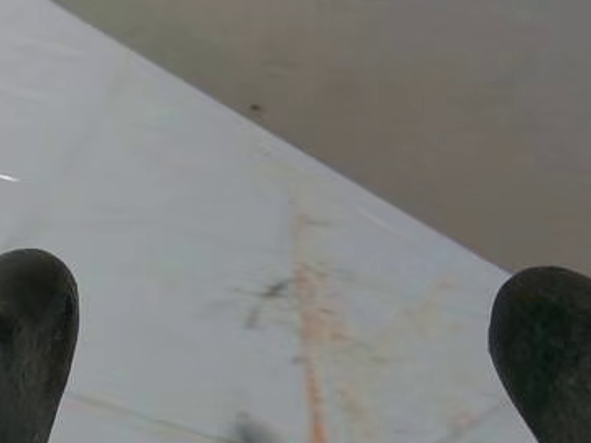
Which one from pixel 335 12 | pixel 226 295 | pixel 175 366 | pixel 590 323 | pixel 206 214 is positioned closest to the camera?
pixel 590 323

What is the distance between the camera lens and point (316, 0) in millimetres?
548

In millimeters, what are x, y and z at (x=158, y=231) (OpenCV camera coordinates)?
(-50, 4, 245)

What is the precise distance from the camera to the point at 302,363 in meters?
0.20

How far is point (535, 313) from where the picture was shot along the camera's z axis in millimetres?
93

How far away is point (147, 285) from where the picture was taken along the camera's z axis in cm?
21.3

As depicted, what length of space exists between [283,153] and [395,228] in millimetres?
79

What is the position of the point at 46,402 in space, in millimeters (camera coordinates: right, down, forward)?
(-33, 24, 87)

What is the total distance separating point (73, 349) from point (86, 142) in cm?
21.7

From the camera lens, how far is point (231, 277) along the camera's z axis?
22.9cm

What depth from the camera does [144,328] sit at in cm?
19.3

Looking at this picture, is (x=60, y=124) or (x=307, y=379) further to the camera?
(x=60, y=124)

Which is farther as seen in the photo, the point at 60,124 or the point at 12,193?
the point at 60,124

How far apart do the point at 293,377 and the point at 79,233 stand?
0.309 feet

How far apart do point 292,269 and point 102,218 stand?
7.2cm

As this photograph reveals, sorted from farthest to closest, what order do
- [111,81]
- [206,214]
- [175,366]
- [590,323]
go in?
[111,81] → [206,214] → [175,366] → [590,323]

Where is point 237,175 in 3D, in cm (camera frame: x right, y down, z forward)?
(-2.6, -2.1, 30.6)

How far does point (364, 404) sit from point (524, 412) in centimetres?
9.6

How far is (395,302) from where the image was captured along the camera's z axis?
9.51 inches

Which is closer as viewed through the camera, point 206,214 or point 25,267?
point 25,267

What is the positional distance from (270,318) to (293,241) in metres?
0.06

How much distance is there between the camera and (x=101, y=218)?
24.3 centimetres

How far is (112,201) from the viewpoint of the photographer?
0.26m
